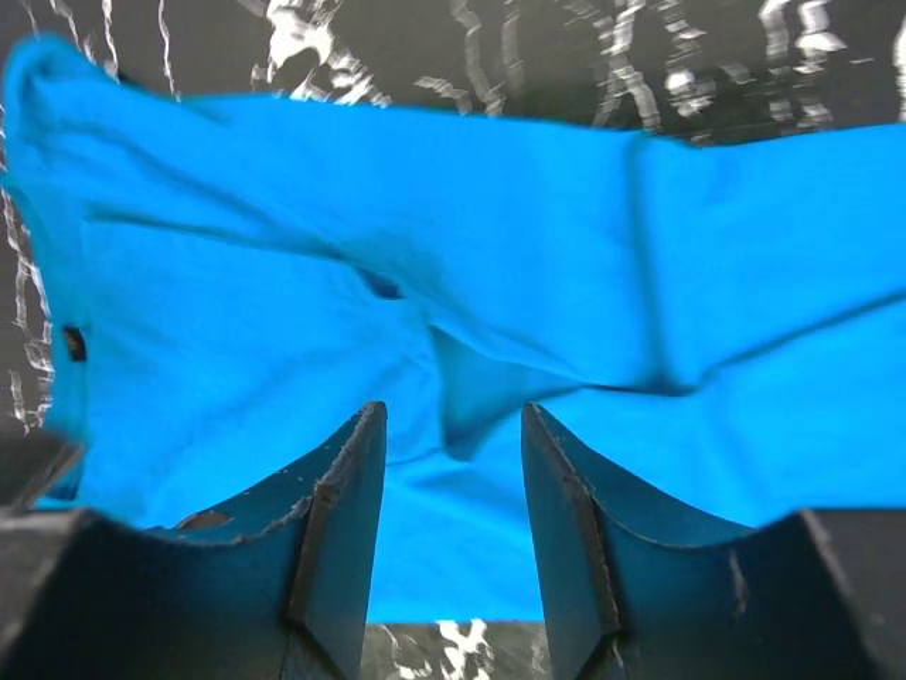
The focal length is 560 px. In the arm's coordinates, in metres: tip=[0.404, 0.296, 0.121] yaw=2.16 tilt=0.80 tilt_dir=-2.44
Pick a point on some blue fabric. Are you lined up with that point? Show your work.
Blue fabric: pixel (269, 265)
Where the gripper would land if it went straight down: (483, 370)
Error right in the picture ≈ -0.098 m
Error up in the picture ≈ 0.049 m
Picture right, in the arm's axes = (cos(yaw), sin(yaw)) = (cos(2.16), sin(2.16)) = (-0.556, 0.831)
Picture up, in the arm's axes = (-sin(yaw), cos(yaw)) = (-0.831, -0.556)
Move = error right * picture right + error up * picture up = -0.098 * (-0.556, 0.831) + 0.049 * (-0.831, -0.556) = (0.014, -0.109) m
Goal = tip + move = (0.404, 0.296) + (0.014, -0.109) = (0.418, 0.187) m
Length of the move = sqrt(0.014^2 + (-0.109)^2) = 0.110 m
Lined up (within 0.02 m)? 0.110 >= 0.02, so no
